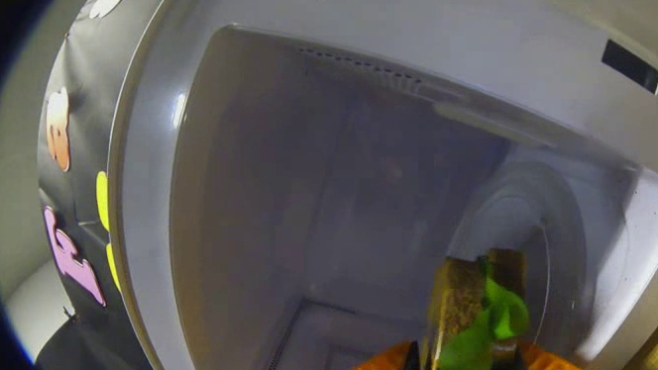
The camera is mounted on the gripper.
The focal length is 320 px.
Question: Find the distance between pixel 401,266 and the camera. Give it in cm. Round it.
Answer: Maybe 36 centimetres.

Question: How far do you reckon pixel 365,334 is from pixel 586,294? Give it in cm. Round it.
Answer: That's roughly 29 centimetres.

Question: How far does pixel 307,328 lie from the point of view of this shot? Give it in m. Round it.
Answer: It's about 0.33 metres away.

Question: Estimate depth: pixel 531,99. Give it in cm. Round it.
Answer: 7 centimetres from the camera.

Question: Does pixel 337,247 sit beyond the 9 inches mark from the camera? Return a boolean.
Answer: True

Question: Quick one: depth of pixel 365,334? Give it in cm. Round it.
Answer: It's roughly 34 centimetres from the lens.

